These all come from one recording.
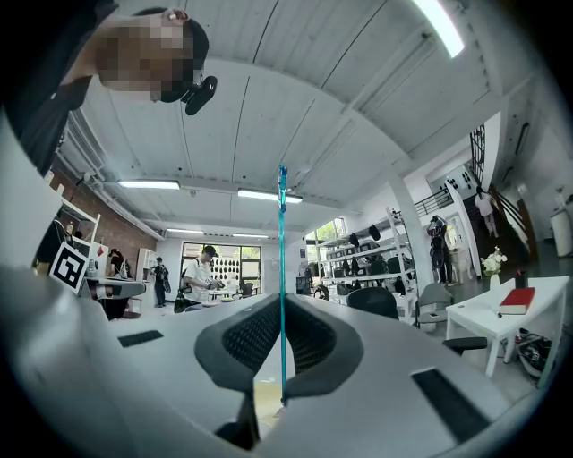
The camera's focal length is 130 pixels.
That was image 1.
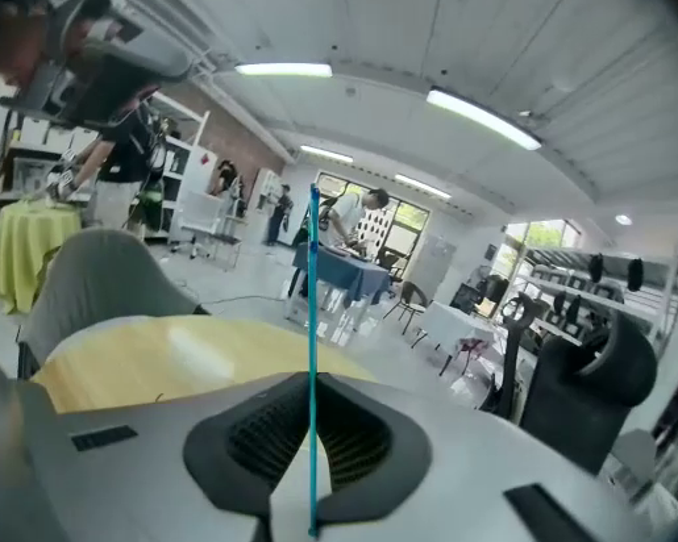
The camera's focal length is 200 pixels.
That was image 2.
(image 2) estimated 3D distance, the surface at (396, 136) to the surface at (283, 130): 2.39 m
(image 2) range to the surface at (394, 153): 3.48 m
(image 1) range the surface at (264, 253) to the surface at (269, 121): 5.03 m
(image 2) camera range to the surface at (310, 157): 4.97 m
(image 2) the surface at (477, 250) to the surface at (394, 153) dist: 3.47 m
